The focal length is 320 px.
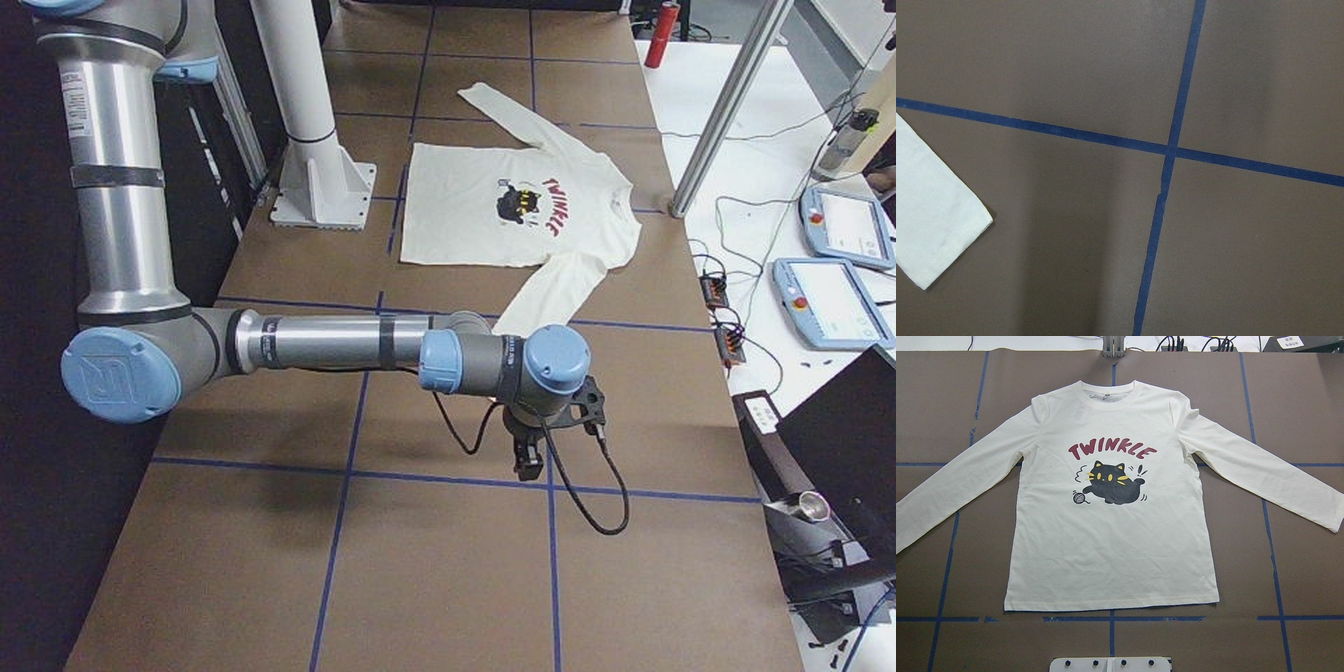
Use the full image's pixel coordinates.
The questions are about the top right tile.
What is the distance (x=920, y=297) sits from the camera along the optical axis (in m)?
0.36

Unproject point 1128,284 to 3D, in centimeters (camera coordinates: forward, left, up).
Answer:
(34.1, -0.8, -12.4)

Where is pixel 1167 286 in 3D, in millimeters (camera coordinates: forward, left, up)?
(337, -49, -124)

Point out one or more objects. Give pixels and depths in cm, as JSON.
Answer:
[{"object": "sleeve cuff", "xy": [932, 217], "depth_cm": 35.2}]

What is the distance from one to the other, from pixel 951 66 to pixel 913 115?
0.07 m

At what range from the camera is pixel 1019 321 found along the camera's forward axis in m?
0.35

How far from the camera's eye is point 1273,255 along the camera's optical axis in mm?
326

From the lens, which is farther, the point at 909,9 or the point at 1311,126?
the point at 909,9

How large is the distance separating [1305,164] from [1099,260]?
22.8cm

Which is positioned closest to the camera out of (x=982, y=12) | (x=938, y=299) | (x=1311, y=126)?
(x=1311, y=126)

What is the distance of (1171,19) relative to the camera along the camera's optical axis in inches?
12.58

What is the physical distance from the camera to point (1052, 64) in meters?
0.33

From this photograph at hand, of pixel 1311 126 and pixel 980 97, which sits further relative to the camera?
pixel 980 97

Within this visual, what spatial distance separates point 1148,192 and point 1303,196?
15.3cm

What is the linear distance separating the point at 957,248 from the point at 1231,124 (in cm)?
31.7

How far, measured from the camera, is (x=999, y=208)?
34.8 cm

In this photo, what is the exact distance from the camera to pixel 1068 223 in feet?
1.12

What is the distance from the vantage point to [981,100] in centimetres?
34.1
